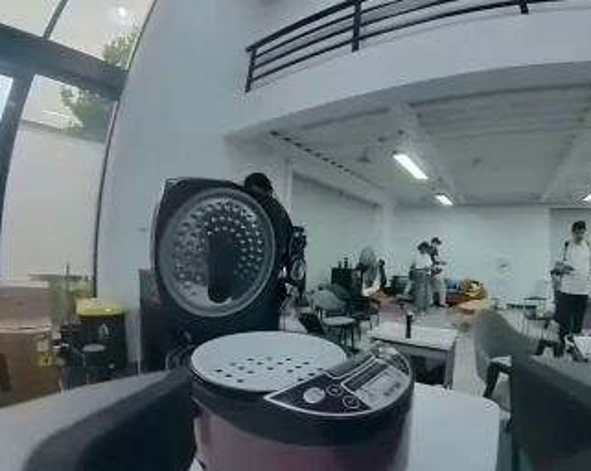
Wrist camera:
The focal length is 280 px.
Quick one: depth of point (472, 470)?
1.0 ft, roughly.
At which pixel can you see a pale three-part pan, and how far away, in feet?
I don't see a pale three-part pan.
